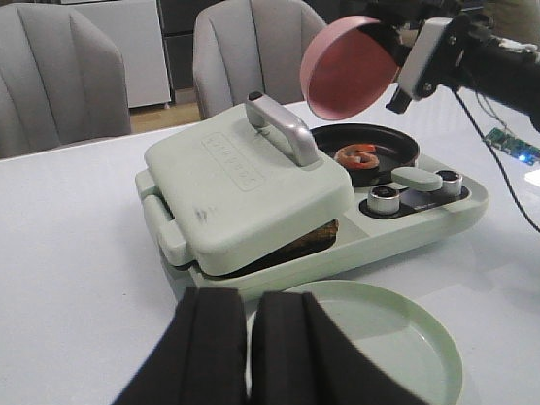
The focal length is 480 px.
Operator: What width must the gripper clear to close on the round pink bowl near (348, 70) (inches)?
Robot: 4 inches
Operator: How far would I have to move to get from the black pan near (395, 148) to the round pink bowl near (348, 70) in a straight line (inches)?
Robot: 5 inches
